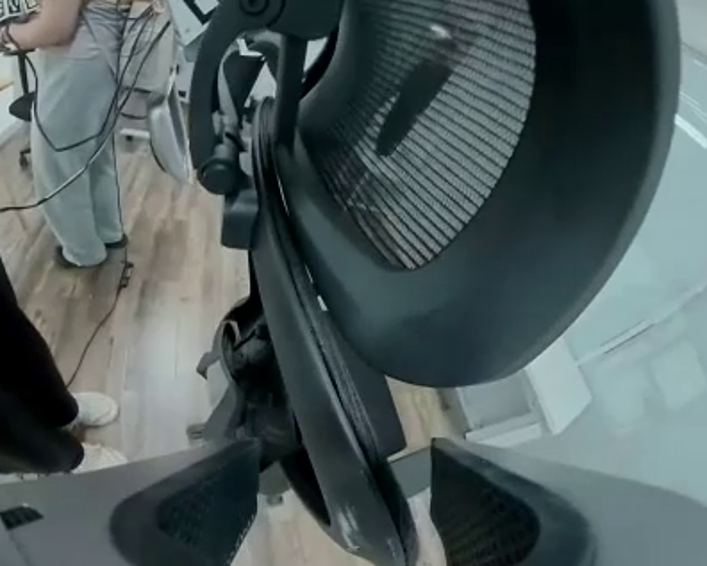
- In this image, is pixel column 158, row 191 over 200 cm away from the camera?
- No
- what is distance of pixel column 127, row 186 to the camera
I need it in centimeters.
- Somewhere near 124.1 cm.
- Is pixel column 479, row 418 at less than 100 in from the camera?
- Yes
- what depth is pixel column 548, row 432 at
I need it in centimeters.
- Its depth is about 65.3 cm.
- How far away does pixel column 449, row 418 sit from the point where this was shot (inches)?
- 57.7 in, roughly.
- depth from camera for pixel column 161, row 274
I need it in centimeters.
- 108.5 cm.
